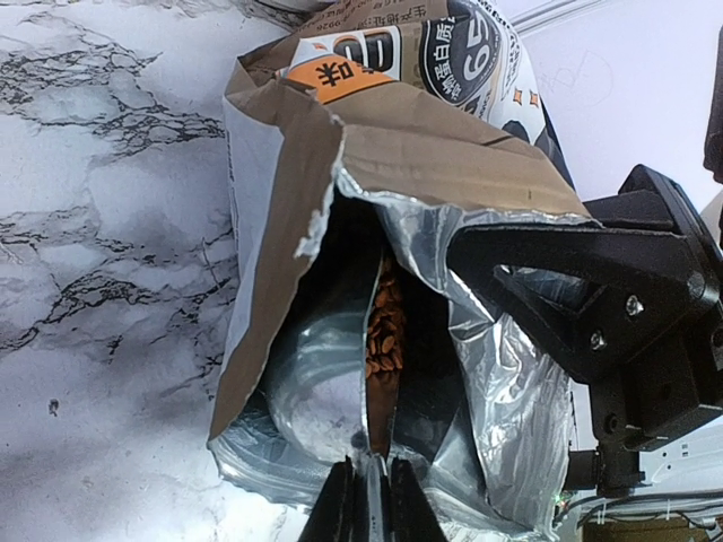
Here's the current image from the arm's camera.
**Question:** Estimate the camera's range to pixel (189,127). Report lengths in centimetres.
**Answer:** About 15.6 cm.

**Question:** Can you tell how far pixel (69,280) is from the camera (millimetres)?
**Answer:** About 105 mm.

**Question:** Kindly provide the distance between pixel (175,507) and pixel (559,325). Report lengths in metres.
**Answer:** About 0.159 m.

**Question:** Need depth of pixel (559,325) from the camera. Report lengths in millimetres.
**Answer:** About 126 mm.

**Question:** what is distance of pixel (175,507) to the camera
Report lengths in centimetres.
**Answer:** About 11.3 cm.

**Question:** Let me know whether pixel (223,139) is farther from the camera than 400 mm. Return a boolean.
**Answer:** False

